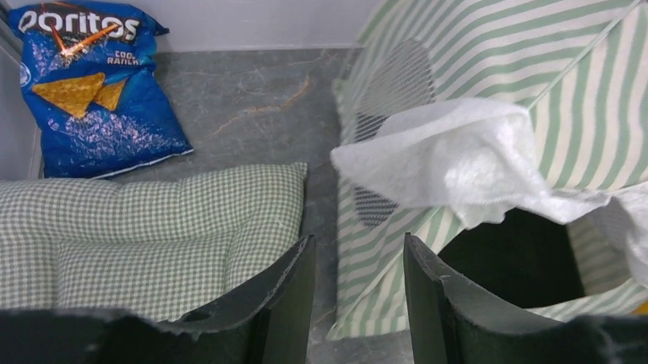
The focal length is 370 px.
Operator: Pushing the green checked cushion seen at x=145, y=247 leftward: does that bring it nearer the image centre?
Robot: No
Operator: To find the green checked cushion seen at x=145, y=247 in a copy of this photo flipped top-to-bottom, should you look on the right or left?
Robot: Left
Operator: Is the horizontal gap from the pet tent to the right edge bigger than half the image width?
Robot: No
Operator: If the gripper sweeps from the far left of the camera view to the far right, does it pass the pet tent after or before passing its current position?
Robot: After
